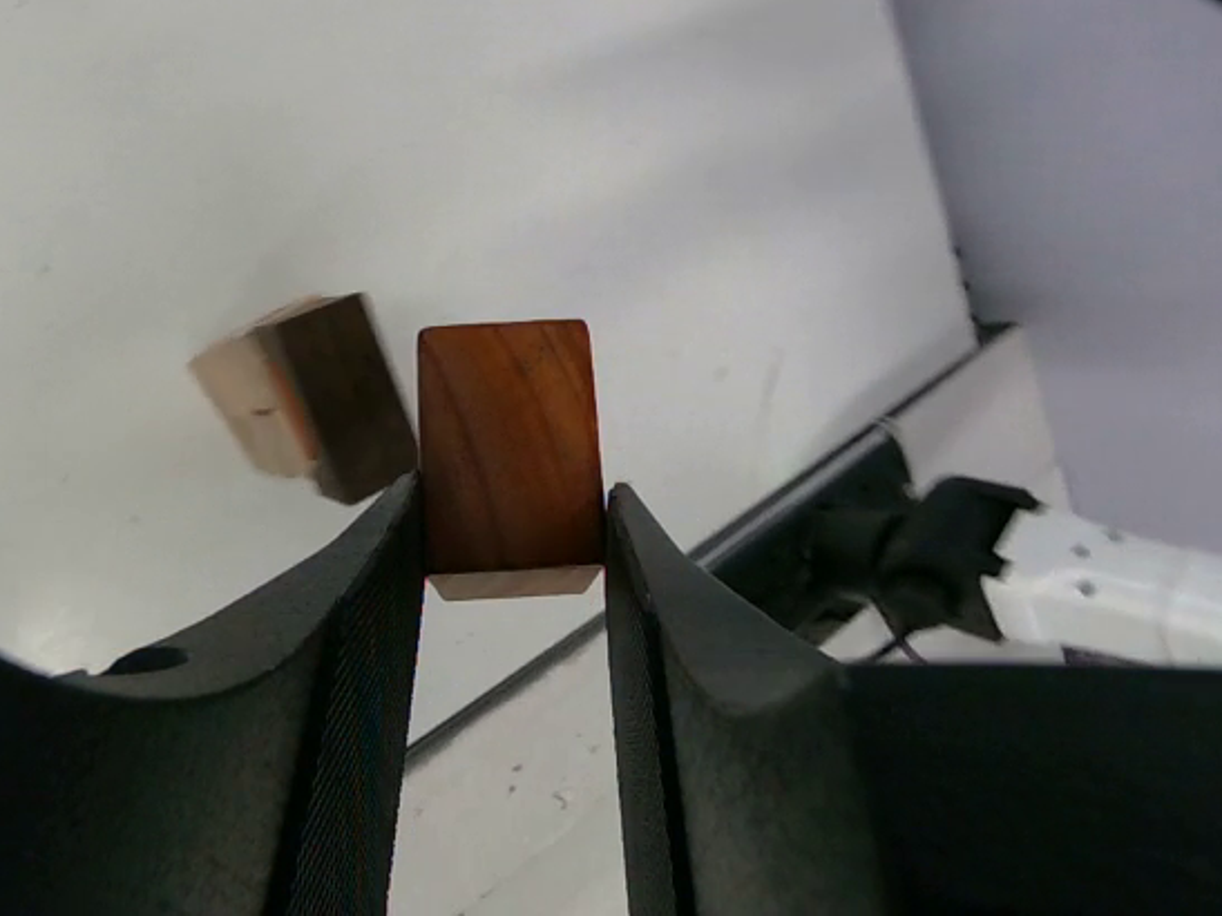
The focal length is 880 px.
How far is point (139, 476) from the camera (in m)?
0.385
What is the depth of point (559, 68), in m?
0.503
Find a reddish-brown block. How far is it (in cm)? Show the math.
Position in the image: (512, 474)
Opposite edges: (420, 465), (598, 454)
Size in the image = √((598 - 420)² + (465 - 454)²) = 178 px
Actual size ≈ 3.0 cm
Distance from the camera = focal length × actual size / size in the image = 880 × 3.0 / 178 = 14.8 cm
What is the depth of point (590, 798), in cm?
50.7
